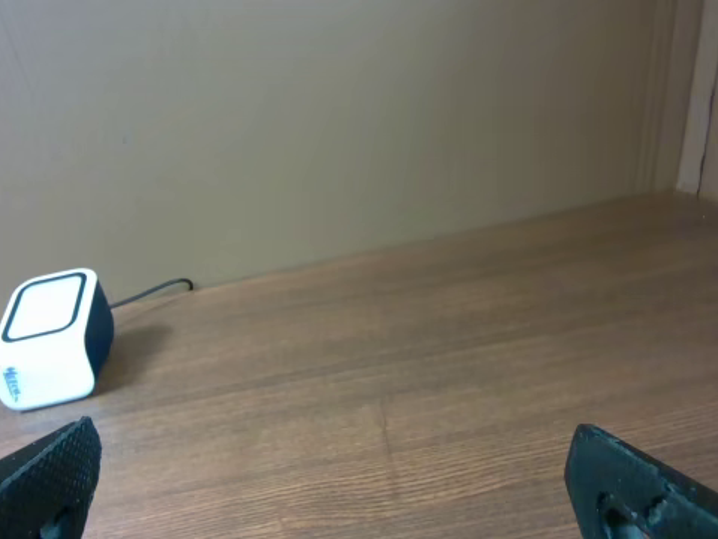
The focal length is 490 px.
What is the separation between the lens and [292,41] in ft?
1.703

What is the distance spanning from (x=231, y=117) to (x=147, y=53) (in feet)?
0.348

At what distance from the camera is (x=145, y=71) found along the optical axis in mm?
506

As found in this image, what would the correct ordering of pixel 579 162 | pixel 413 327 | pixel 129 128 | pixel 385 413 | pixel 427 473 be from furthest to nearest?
1. pixel 579 162
2. pixel 129 128
3. pixel 413 327
4. pixel 385 413
5. pixel 427 473

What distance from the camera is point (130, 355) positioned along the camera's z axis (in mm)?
499

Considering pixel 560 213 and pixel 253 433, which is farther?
pixel 560 213

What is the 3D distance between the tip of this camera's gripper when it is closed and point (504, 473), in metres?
0.247

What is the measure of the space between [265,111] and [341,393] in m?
0.330

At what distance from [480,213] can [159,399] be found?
444mm

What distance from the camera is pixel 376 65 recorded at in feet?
1.786

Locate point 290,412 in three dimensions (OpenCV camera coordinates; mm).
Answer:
(-54, 113, 383)

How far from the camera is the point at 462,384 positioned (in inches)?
15.06

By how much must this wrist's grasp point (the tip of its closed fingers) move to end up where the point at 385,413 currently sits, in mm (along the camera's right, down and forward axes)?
(24, 74, 271)

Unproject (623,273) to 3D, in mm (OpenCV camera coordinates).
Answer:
(262, 4, 495)

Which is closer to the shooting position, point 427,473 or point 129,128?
point 427,473

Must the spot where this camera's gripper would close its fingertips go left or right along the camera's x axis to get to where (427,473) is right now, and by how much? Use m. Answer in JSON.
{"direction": "right", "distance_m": 0.048}

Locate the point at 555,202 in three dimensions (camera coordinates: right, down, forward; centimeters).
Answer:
(25.9, -8.8, 65.4)

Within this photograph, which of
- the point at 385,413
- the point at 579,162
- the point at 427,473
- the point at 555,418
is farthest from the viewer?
the point at 579,162

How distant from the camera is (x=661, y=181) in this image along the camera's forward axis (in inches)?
26.29

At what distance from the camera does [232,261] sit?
0.614 metres

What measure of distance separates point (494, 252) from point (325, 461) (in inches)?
13.46

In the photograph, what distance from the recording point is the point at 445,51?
0.551 metres

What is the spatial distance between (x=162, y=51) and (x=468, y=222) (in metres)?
0.416

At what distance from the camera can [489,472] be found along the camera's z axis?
0.306 meters

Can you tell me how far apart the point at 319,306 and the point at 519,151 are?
320mm

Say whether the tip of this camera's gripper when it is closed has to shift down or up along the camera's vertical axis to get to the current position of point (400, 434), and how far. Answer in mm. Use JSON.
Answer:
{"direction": "down", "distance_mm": 82}

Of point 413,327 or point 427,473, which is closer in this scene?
point 427,473
